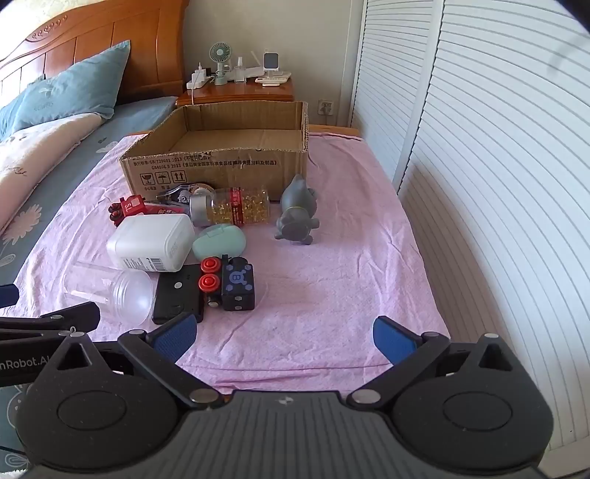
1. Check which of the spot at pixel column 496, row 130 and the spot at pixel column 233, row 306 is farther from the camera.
the spot at pixel column 496, row 130
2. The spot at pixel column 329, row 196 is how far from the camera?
about 37.7cm
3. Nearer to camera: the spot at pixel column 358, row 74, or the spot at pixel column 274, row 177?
the spot at pixel column 274, row 177
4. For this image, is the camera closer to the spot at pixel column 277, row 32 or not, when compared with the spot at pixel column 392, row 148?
nope
